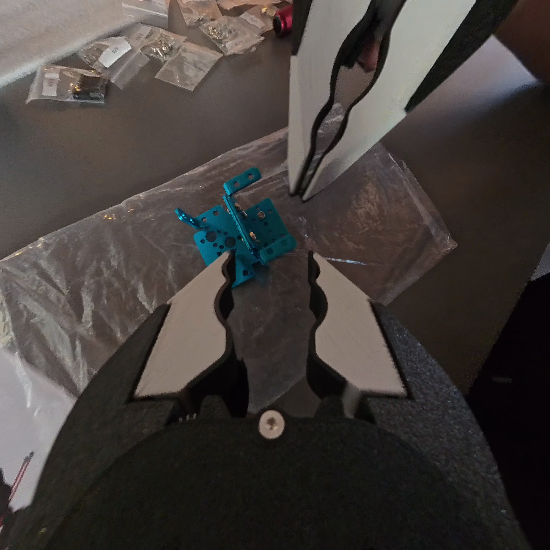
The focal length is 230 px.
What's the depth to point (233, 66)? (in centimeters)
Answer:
22.7 cm
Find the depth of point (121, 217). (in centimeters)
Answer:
16.9 cm
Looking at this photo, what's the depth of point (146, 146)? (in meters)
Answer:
0.189 m
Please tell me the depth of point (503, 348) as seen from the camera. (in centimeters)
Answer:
16.8 cm
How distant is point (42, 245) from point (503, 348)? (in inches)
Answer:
13.1 in
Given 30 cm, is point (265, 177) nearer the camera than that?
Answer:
yes
